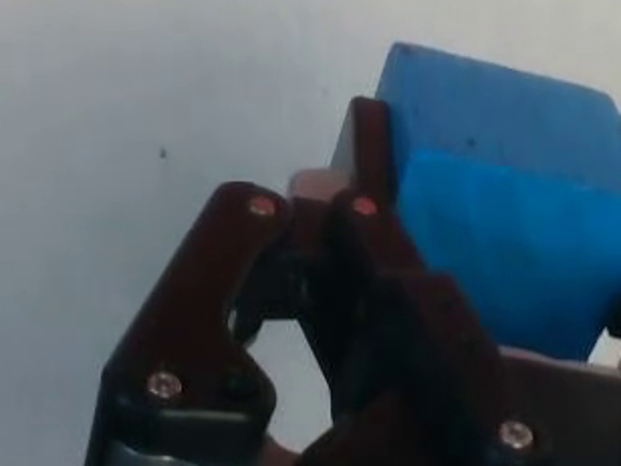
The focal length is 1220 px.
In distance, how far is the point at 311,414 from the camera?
445 millimetres

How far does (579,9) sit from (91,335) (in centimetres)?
19.7

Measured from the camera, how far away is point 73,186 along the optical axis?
1.347 feet

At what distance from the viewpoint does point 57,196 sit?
41.2cm

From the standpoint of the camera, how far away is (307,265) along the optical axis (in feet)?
0.627

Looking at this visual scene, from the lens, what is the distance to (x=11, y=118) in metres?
0.401

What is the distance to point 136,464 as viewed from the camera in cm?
15.1

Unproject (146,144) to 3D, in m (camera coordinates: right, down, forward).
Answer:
(-0.054, -0.029, 0.405)

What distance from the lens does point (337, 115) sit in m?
0.400

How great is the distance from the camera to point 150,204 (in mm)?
414

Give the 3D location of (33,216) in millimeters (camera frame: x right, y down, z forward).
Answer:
(-93, -5, 415)

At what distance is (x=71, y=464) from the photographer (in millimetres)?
457

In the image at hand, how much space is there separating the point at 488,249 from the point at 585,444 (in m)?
0.062

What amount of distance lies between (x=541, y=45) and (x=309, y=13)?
2.88 inches

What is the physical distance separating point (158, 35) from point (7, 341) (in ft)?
0.408

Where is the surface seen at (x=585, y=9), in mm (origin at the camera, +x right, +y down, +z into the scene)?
(85, -68, 386)
